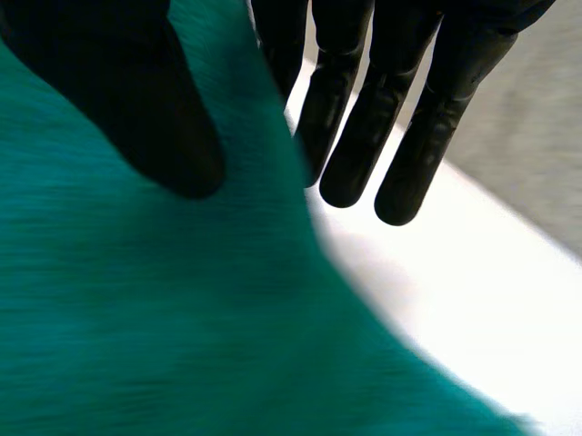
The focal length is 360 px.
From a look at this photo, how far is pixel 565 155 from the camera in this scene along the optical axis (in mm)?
431

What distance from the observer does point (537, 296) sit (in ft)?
0.842

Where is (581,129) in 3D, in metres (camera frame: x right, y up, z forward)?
(0.347, 0.102, 0.420)

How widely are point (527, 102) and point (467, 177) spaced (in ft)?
0.391

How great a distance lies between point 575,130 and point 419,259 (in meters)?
0.359

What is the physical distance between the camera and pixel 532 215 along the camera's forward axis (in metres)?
0.458

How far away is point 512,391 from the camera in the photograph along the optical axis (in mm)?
156

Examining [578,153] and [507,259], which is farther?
[578,153]

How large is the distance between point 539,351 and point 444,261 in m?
0.068

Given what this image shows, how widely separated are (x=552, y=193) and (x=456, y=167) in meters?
0.126

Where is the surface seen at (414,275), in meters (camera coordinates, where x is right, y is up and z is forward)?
(0.070, -0.034, 0.198)

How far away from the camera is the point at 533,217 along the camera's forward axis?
0.457 m

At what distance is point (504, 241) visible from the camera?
33.1 centimetres

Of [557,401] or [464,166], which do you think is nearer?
[557,401]

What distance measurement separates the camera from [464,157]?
52.2cm

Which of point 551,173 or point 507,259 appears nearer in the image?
point 507,259

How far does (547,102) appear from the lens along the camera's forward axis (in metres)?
0.444

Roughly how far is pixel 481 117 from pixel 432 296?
41.2 centimetres

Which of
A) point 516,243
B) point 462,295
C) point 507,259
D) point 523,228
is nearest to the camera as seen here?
point 462,295

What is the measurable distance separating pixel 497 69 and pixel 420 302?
0.449 meters

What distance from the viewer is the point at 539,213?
1.484 feet

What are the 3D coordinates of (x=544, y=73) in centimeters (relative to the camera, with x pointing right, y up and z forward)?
(32.3, 17.9, 44.6)

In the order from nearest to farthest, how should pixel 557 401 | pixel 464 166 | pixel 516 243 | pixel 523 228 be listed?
1. pixel 557 401
2. pixel 516 243
3. pixel 523 228
4. pixel 464 166
